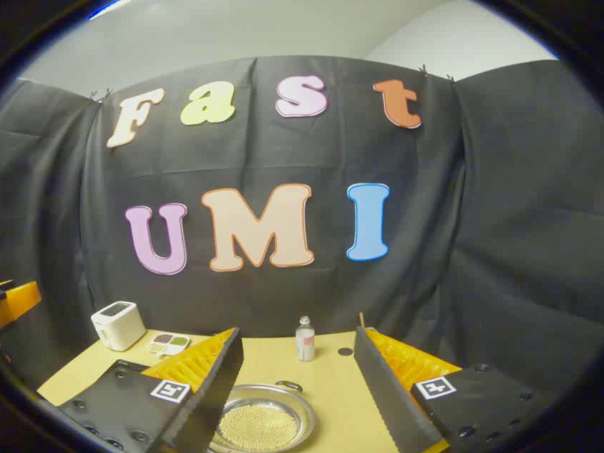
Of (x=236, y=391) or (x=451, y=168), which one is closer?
(x=236, y=391)

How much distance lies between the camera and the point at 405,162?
0.896 metres

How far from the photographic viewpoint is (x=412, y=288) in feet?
2.932

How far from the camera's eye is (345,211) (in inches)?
33.70

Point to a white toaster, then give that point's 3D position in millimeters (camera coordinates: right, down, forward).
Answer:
(118, 324), at (-710, 417, 591)

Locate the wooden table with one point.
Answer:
(333,431)

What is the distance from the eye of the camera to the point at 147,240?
0.755 m

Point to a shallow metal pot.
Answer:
[262,425]

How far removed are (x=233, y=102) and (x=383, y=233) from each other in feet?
2.762

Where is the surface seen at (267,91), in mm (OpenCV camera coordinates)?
(-134, -614, 762)

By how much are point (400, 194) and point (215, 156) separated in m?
0.753

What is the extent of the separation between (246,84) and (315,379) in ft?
4.023

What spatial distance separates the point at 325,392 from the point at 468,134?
1.324m

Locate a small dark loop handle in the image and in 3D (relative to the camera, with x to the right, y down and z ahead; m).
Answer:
(289, 384), at (-0.033, 0.496, 0.492)

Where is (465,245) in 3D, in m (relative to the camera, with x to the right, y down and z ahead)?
(0.722, 0.084, 0.824)

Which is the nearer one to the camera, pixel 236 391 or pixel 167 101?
pixel 236 391

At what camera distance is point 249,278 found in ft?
2.645

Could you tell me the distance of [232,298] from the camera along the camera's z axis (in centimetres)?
80.3

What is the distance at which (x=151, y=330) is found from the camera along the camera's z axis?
782mm

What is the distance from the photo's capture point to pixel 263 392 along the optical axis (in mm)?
468

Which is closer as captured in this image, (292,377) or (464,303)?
(292,377)

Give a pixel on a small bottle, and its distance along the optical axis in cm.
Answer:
[305, 340], 64.5 cm
